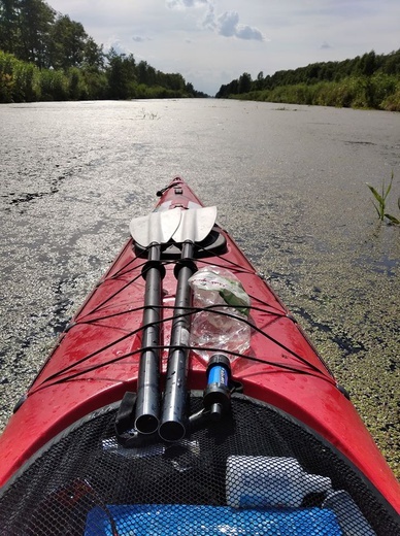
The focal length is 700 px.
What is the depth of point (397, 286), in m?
2.907
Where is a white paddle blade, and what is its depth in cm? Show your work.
Pixel: (155, 227)
Edge pixels: (131, 235), (179, 218)
Span in the image = sqrt((179 - 131)^2 + (235 - 218)^2) = 51 px
Real span ≈ 17.3 cm
Depth = focal length * real span / span in the image = 700 * 17.3 / 51 = 237.5 cm
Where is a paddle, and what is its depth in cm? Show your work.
Pixel: (181, 322)
Edge pixels: (169, 439), (198, 208)
Span in the image = sqrt((198 - 169)^2 + (439 - 208)^2) = 233 px
Real span ≈ 51.9 cm
Depth = focal length * real span / span in the image = 700 * 51.9 / 233 = 155.9 cm
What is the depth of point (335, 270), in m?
3.059
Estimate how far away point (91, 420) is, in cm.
141.1
